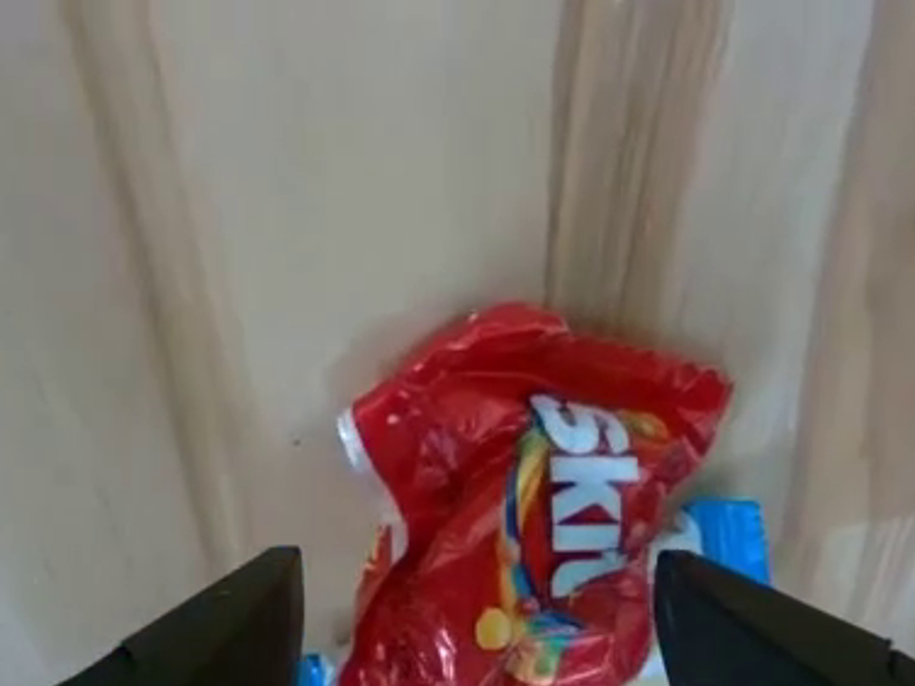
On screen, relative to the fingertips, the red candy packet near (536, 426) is higher.
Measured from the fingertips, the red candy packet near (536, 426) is 23 mm away.
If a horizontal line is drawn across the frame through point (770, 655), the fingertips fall above it.
